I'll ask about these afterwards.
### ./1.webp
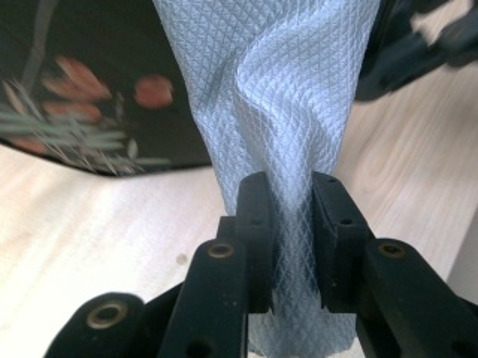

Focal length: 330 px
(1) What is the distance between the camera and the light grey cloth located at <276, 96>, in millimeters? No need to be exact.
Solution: Roughly 86 millimetres.
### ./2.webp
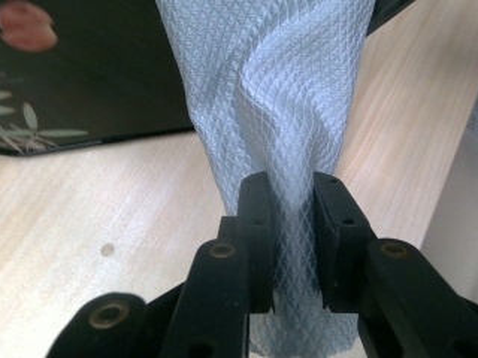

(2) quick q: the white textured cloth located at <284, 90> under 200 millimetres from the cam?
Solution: Yes.
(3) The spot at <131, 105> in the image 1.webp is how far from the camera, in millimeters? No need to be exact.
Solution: It's roughly 143 millimetres from the lens.
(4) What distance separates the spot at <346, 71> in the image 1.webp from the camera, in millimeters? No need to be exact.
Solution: I'd say 95 millimetres.
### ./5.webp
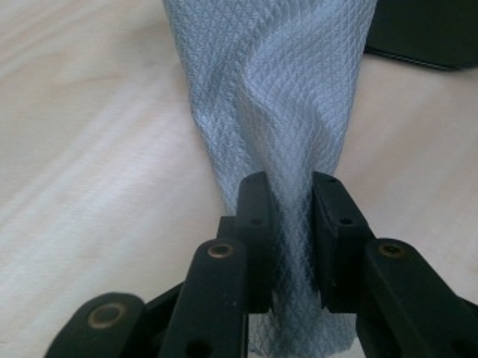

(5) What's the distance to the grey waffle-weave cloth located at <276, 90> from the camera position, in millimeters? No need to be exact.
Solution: Somewhere near 87 millimetres.
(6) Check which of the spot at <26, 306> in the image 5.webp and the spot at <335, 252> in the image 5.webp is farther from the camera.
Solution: I think the spot at <26, 306> in the image 5.webp.
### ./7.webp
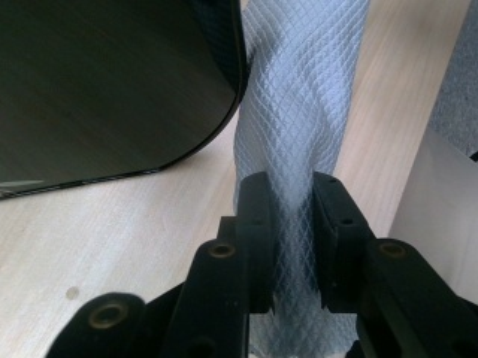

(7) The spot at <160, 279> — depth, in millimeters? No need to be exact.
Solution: Somewhere near 181 millimetres.
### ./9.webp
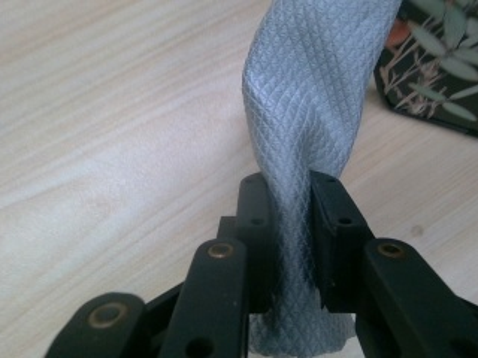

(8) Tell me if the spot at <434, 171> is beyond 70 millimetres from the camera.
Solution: Yes.
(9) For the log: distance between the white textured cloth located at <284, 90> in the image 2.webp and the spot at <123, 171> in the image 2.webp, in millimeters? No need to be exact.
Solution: They're about 119 millimetres apart.
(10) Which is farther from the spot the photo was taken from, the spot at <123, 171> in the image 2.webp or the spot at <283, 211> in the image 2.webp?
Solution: The spot at <123, 171> in the image 2.webp is further.
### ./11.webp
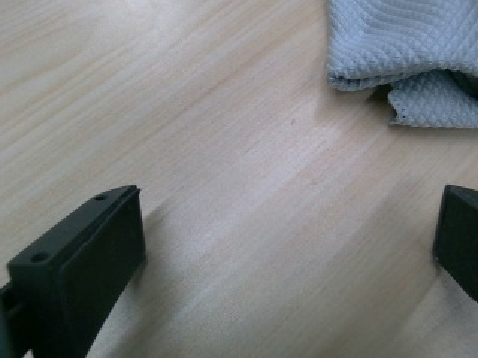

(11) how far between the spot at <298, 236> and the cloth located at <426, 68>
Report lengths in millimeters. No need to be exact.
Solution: 65 millimetres or so.
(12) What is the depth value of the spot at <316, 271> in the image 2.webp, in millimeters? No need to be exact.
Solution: I'd say 85 millimetres.
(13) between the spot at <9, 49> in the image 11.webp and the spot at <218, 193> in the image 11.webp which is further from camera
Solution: The spot at <9, 49> in the image 11.webp is the farther one.
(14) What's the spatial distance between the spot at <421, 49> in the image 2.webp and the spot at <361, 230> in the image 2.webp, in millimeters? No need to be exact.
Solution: It's about 194 millimetres.
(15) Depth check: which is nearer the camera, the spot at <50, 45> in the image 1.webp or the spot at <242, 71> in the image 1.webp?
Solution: Going with the spot at <242, 71> in the image 1.webp.
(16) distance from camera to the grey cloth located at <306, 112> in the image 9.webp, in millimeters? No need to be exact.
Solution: It's 91 millimetres away.
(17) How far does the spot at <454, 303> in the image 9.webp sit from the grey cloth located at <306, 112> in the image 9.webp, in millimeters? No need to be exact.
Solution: 59 millimetres or so.
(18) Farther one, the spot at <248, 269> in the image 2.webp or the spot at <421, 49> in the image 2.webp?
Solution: The spot at <421, 49> in the image 2.webp sits farther back.
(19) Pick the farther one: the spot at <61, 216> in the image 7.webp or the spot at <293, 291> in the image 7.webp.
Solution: The spot at <61, 216> in the image 7.webp is the farther one.
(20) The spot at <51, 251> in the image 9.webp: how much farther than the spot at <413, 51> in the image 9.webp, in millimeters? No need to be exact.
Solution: The spot at <51, 251> in the image 9.webp is 25 millimetres farther back.
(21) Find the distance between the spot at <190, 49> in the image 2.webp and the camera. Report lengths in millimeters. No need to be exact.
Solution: I'd say 92 millimetres.
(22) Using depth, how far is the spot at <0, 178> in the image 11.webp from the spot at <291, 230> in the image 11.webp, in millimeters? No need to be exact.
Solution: They're about 98 millimetres apart.
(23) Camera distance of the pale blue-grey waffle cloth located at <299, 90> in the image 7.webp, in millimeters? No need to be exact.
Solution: Maybe 90 millimetres.
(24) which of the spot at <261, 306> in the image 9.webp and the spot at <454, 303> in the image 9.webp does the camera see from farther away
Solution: I think the spot at <261, 306> in the image 9.webp.
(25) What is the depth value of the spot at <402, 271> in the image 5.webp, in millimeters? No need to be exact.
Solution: Roughly 59 millimetres from the viewpoint.
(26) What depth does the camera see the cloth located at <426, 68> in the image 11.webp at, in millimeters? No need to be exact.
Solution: I'd estimate 94 millimetres.
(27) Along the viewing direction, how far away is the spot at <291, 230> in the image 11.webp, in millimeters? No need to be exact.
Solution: Close to 102 millimetres.
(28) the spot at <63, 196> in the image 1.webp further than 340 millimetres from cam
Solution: No.
